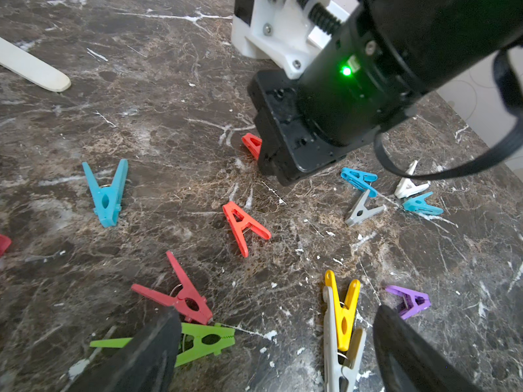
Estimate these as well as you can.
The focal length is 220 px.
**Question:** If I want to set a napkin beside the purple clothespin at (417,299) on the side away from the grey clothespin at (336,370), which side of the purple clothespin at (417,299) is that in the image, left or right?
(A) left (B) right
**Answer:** (B)

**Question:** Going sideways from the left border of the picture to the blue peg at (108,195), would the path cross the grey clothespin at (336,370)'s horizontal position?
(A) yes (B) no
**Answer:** (B)

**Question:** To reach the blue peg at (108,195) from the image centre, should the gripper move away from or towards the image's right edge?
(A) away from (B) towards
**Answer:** (A)

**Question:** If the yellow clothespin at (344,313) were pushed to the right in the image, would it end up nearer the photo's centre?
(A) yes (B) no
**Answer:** (B)

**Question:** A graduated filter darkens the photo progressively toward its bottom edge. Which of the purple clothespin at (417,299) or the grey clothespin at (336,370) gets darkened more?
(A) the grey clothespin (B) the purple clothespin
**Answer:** (A)

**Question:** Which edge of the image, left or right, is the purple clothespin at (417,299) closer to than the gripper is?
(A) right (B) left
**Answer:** (A)

